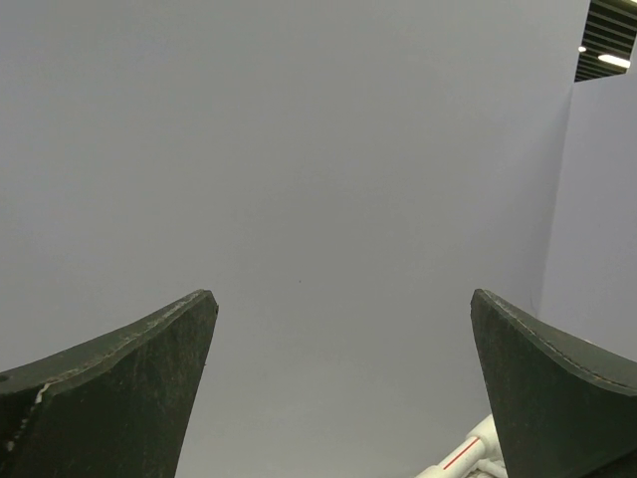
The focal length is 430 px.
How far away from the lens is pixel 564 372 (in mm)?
79

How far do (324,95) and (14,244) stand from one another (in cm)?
49.9

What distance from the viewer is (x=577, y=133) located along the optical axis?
2.903 feet

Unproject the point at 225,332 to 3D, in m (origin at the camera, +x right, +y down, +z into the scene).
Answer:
(-0.156, 0.158, 0.750)

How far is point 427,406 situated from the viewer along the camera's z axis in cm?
93.0

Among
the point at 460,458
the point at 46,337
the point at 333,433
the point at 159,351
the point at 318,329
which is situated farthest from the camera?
the point at 333,433

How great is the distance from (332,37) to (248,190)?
0.933 feet

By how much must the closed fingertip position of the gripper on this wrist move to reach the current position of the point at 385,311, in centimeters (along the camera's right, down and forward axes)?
(12.5, 12.2, 69.3)

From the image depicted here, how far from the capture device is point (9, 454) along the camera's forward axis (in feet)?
0.215

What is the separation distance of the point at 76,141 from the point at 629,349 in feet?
3.379

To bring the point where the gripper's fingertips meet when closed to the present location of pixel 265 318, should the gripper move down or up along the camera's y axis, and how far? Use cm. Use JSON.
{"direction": "down", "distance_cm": 11.8}

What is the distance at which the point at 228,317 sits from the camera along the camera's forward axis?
74.5cm

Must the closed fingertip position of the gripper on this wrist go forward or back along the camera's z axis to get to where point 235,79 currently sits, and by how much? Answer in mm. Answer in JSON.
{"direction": "forward", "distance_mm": 522}

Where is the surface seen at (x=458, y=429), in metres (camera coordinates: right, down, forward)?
(0.330, 0.451, 0.979)

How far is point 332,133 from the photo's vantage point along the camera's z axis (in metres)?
0.735

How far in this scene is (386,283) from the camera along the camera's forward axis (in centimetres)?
83.0

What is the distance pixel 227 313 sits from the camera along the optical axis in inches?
29.24

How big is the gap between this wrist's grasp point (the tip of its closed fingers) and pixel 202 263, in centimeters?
59.6

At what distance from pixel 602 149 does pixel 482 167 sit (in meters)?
0.259

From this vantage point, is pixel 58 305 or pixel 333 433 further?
pixel 333 433

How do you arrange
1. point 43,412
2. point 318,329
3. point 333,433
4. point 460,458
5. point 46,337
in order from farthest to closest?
point 333,433 > point 318,329 > point 46,337 > point 460,458 > point 43,412

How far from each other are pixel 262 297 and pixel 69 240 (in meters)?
0.296

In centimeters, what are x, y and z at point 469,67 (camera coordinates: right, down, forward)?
(28.5, -32.4, 78.9)

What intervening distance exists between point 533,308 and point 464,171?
399mm

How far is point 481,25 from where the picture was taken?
77.9 cm

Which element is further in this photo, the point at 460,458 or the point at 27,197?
the point at 27,197

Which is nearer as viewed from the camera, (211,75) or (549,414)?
(549,414)
